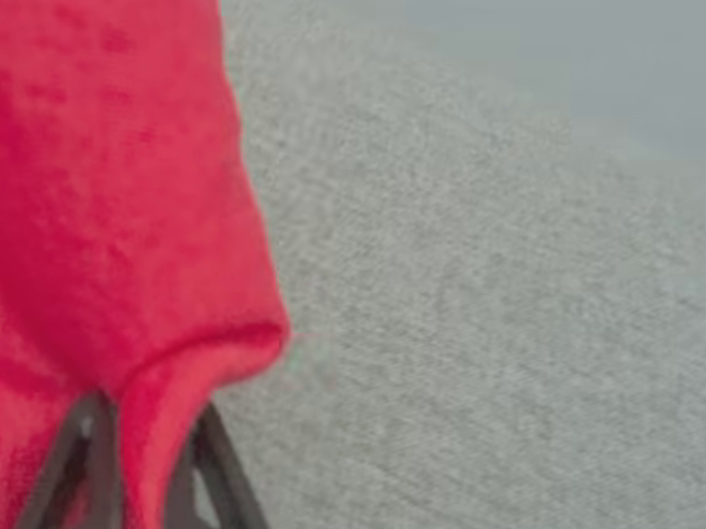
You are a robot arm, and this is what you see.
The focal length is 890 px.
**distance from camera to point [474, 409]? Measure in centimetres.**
About 17.3 cm.

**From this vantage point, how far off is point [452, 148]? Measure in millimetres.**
About 232 mm.

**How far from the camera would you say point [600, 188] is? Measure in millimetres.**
About 248 mm.

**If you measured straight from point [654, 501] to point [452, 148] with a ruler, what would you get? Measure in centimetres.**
About 9.5 cm.

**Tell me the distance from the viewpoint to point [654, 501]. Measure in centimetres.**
About 17.7 cm.

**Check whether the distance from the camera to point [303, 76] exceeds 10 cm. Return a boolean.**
True

